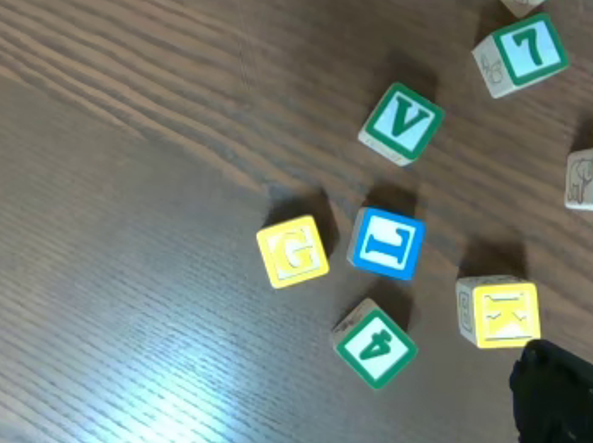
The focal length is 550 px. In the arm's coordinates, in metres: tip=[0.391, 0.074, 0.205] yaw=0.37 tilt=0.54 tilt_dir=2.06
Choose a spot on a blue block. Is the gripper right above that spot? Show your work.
Blue block: at (386, 236)
Going straight down, the gripper lands at: (264, 274)
Gap right in the image ≈ 0.060 m
Gap up in the image ≈ 0.020 m
Image right, in the arm's axes = (cos(yaw), sin(yaw)) = (cos(0.37), sin(0.37)) = (0.932, 0.362)
Image up, in the arm's axes = (-sin(yaw), cos(yaw)) = (-0.362, 0.932)
Move = gap right × image right + gap up × image up = 0.060 × (0.932, 0.362) + 0.020 × (-0.362, 0.932) = (0.049, 0.040) m
Goal = tip + move = (0.391, 0.074) + (0.049, 0.040) = (0.440, 0.114) m
Length of the move = √(0.049² + 0.040²) = 0.063 m
Lined up (within 0.02 m)? 0.063 ≥ 0.02, so no
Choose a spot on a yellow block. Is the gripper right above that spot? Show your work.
Yellow block: at (289, 240)
Going straight down, the gripper lands at: (264, 274)
Gap right in the image ≈ 0.013 m
Gap up in the image ≈ 0.016 m
Image right, in the arm's axes = (cos(yaw), sin(yaw)) = (cos(0.37), sin(0.37)) = (0.932, 0.362)
Image up, in the arm's axes = (-sin(yaw), cos(yaw)) = (-0.362, 0.932)
Move = gap right × image right + gap up × image up = 0.013 × (0.932, 0.362) + 0.016 × (-0.362, 0.932) = (0.006, 0.020) m
Goal = tip + move = (0.391, 0.074) + (0.006, 0.020) = (0.397, 0.094) m
Length of the move = √(0.006² + 0.020²) = 0.021 m
Lined up (within 0.02 m)? 0.021 ≥ 0.02, so no
